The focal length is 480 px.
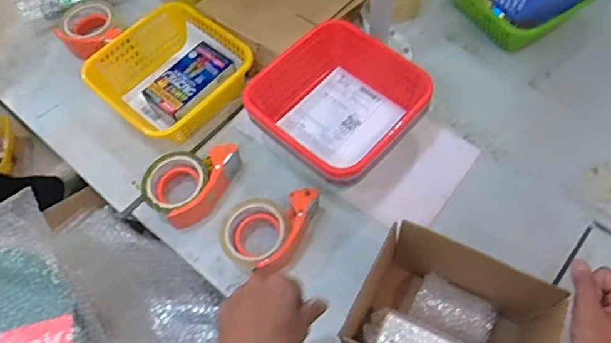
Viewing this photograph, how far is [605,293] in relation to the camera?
0.47m

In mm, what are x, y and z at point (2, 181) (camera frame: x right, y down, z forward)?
(-840, 29, 1414)

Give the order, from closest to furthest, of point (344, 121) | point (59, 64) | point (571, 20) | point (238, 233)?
1. point (238, 233)
2. point (344, 121)
3. point (571, 20)
4. point (59, 64)

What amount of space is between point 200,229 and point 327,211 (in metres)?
0.20

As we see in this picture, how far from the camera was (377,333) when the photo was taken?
1.893ft

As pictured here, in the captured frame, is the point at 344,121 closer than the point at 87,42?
Yes

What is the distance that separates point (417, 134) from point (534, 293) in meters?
0.33

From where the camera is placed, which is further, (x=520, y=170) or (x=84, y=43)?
(x=84, y=43)

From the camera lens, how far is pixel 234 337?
41.7 cm

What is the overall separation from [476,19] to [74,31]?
73.8 centimetres

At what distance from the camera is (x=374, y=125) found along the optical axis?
77.4cm

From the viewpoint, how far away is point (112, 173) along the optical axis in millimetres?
823

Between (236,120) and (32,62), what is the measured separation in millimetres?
420

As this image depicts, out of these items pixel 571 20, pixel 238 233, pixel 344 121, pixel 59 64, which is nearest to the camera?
pixel 238 233

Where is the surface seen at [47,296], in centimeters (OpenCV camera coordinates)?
(-35.2, 17.1, 69.2)

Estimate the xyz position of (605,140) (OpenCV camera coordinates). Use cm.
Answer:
(54.9, -5.7, 84.7)

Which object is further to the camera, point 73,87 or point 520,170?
point 73,87

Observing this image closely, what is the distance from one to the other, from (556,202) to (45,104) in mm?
902

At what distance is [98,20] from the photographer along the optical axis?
3.022 ft

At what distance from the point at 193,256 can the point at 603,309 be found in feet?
1.77

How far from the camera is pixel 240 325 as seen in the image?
428 millimetres

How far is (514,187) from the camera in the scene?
0.77 metres

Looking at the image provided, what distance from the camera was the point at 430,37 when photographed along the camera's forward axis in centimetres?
91.8
